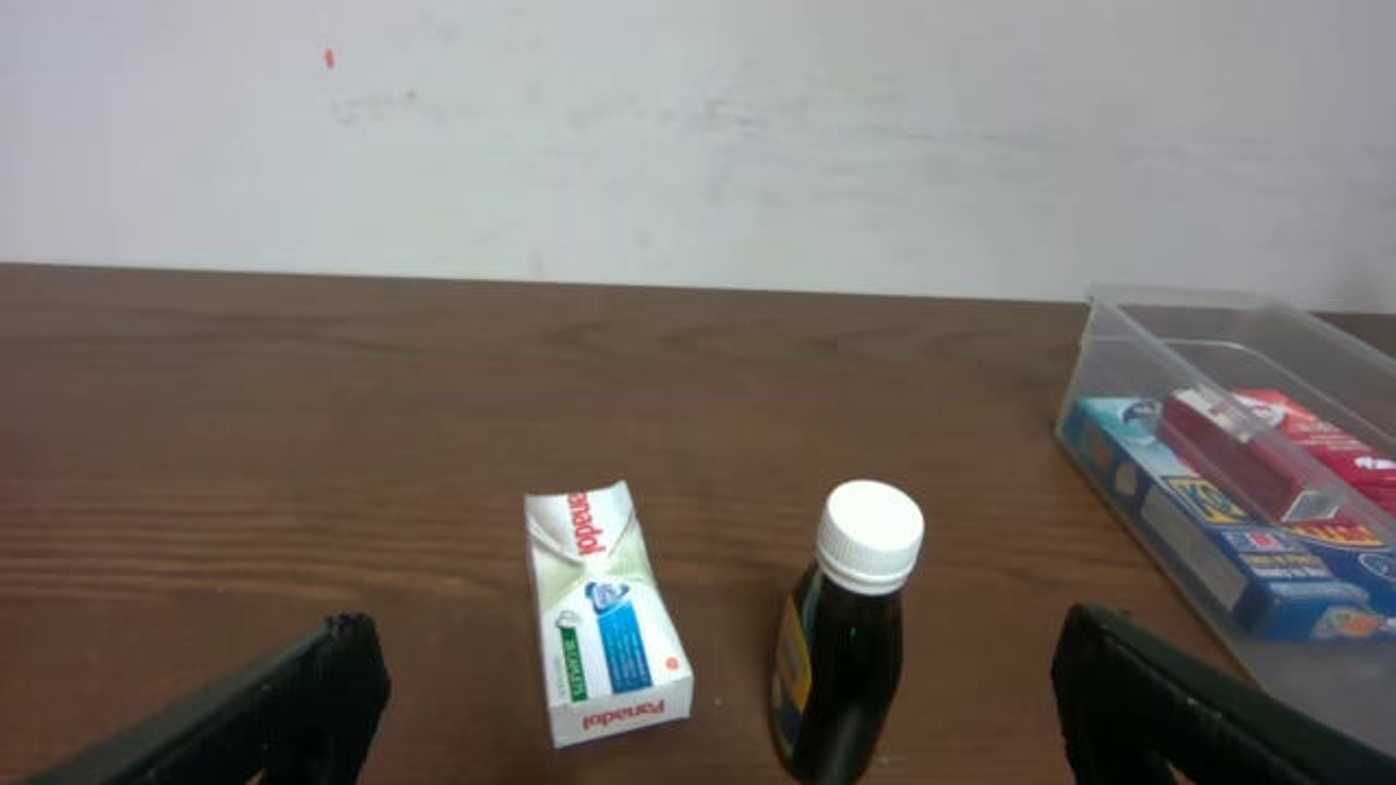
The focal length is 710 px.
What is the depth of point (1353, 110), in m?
0.577
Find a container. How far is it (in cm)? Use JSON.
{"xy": [1205, 345], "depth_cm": 43.0}
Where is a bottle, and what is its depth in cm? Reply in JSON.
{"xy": [836, 672], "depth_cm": 22.1}
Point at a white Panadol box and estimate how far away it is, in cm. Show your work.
Pixel: (618, 674)
Opposite edges: (538, 622), (661, 602)
Size in the image = √((661 - 538)² + (622 - 602)²) = 125 px
True size ≈ 4.7 cm
Depth = focal length · true size / size in the image = 710 · 4.7 / 125 = 26.7 cm
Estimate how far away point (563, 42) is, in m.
0.509
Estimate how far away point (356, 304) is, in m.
0.551
